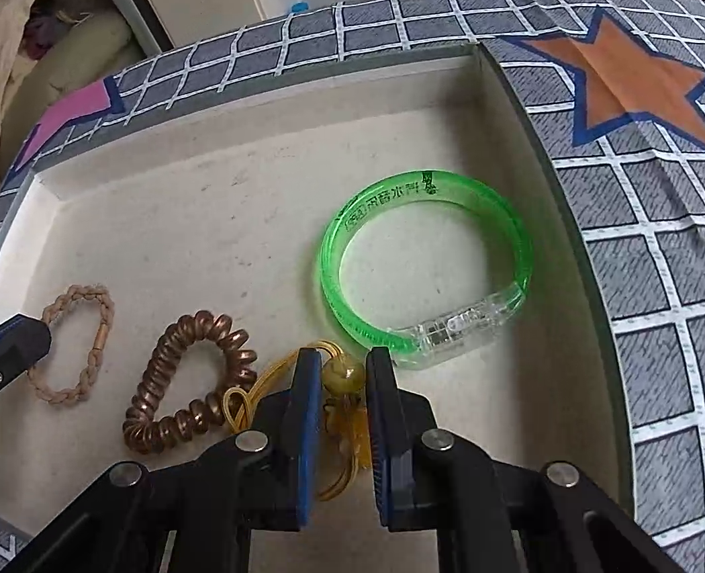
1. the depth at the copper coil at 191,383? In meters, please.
The depth is 0.147 m.
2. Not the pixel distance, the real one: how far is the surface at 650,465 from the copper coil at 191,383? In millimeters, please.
Roughly 167 mm in a straight line.
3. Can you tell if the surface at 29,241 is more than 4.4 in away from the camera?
Yes.
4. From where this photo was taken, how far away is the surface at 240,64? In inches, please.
The depth is 10.2 in.
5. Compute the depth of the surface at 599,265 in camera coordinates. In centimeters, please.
Around 13.6 cm.
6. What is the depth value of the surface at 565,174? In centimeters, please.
That's 15.8 cm.
